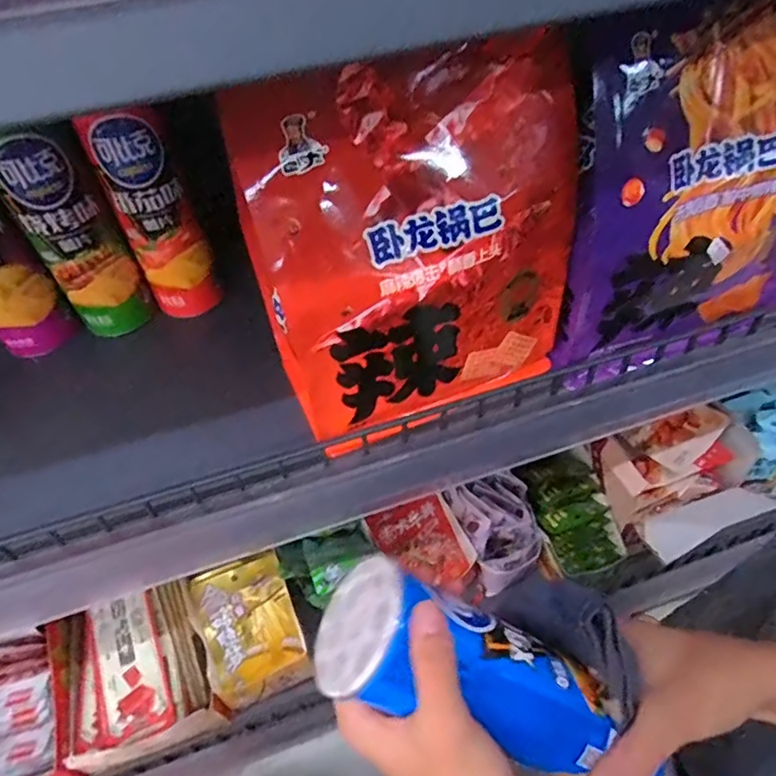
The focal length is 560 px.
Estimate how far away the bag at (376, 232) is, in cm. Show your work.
Edge pixels: (388, 56), (456, 401)
Real size ≈ 23.0 cm
Apparent size = sqrt((456 - 388)^2 + (401 - 56)^2) = 352 px
Distance = focal length * real size / apparent size = 560 * 23.0 / 352 = 36.6 cm
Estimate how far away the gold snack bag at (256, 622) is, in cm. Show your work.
Edge pixels: (224, 565), (268, 695)
Real size ≈ 15.0 cm
Apparent size = sqrt((268 - 224)^2 + (695 - 565)^2) = 137 px
Distance = focal length * real size / apparent size = 560 * 15.0 / 137 = 61.3 cm
